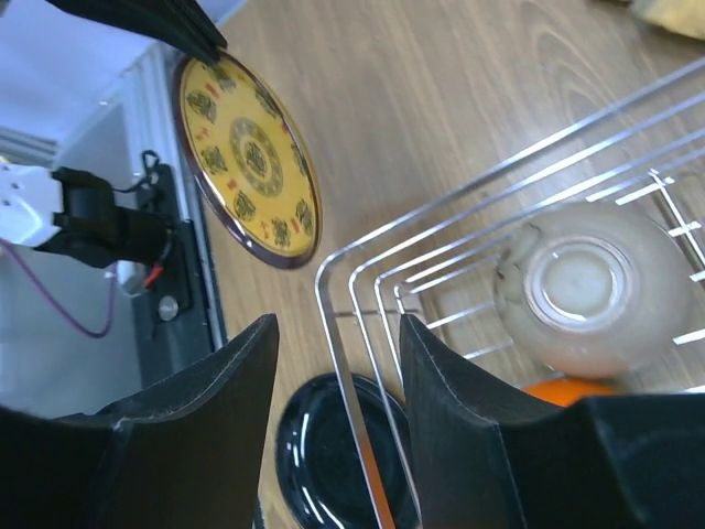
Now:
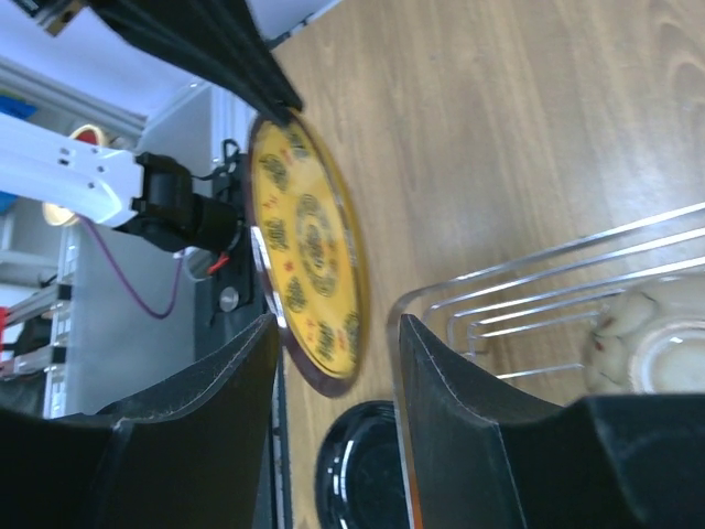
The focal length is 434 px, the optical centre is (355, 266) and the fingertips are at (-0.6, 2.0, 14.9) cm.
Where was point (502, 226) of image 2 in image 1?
[415, 194]
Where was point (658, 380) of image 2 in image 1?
[548, 293]
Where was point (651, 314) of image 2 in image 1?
[536, 239]
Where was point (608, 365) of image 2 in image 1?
[510, 290]
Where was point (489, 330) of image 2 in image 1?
[415, 285]
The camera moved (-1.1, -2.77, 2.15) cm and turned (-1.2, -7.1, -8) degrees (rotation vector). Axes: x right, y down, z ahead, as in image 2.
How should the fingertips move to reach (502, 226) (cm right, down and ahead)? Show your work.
Same point in image 1: (415, 194)
Lens distortion: small
Corrected for the turn = (415, 194) rotated by (1.2, 7.1, 8) degrees = (482, 196)
Shift in y = 196 - 226 = -30 px
Pixels from centre = 196 - 266 = -70 px
Depth = (focal length * move down - pixels from centre * move ahead) / shift = (434 * (-2.77) - (-70) * 2.15) / (-30) = (-1202.18 - (-150.5)) / (-30) = -1051.68 / (-30) = 35.1 cm
Right of the camera = (x - centre x) * depth / focal length = (502 - 355) * 35.1 / 434 = 11.9 cm
Down from the camera = (y - centre y) * depth / focal length = (226 - 266) * 35.1 / 434 = -3.2 cm
From the fingertips = (right, down, depth) - fingertips = (11.9, -3.2, 35.1) - (-0.6, 2.0, 14.9) = (12.5, -5.2, 20.2) cm
Would closing now pinch that exact spot? no
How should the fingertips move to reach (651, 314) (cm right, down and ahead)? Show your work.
Same point in image 1: (536, 239)
Lens distortion: small
Corrected for the turn = (536, 239) rotated by (1.2, 7.1, 8) degrees = (606, 259)
Shift in y = 259 - 314 = -55 px
Pixels from centre = 259 - 266 = -7 px
Depth = (focal length * move down - pixels from centre * move ahead) / shift = (434 * (-2.77) - (-7) * 2.15) / (-55) = (-1202.18 - (-15.05)) / (-55) = -1187.13 / (-55) = 21.6 cm
Right of the camera ≈ 15.0 cm
Down from the camera ≈ 2.4 cm
From the fingertips = (right, down, depth) - fingertips = (15.0, 2.4, 21.6) - (-0.6, 2.0, 14.9) = (15.6, 0.4, 6.7) cm
Would closing now pinch that exact spot? no
